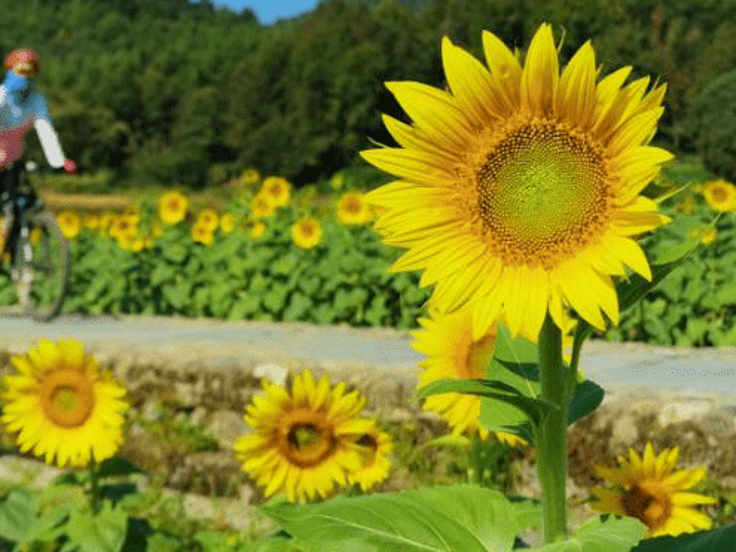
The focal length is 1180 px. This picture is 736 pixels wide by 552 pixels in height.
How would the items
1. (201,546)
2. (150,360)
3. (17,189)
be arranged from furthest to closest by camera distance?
(17,189)
(150,360)
(201,546)

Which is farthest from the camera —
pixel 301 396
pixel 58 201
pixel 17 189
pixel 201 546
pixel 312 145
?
pixel 312 145

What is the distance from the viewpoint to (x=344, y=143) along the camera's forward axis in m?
39.2

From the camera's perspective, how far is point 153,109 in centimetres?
5072

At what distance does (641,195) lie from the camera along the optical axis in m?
1.35

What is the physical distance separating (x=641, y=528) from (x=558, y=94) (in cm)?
52

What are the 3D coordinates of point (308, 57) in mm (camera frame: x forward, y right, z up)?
(45088, -2309, 8449)

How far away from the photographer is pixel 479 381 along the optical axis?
1280 millimetres

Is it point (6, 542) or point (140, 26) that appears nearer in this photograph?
point (6, 542)

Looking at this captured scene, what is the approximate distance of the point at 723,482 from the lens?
3706mm

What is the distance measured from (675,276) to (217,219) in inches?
162

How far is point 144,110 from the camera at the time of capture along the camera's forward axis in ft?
166

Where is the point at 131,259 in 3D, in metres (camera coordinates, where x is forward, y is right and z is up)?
(9.60, -1.95, 0.14)

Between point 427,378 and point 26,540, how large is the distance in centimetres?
111

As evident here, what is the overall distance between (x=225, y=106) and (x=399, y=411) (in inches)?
1730

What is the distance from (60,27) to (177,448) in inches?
2843

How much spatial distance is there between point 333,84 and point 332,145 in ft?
9.34

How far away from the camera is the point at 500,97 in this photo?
139 cm

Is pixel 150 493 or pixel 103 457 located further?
pixel 150 493

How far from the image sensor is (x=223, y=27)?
7307cm

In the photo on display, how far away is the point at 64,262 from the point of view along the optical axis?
8.52 meters

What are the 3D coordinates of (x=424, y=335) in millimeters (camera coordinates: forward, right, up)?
(2240, 103, -109)

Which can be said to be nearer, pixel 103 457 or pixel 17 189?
pixel 103 457
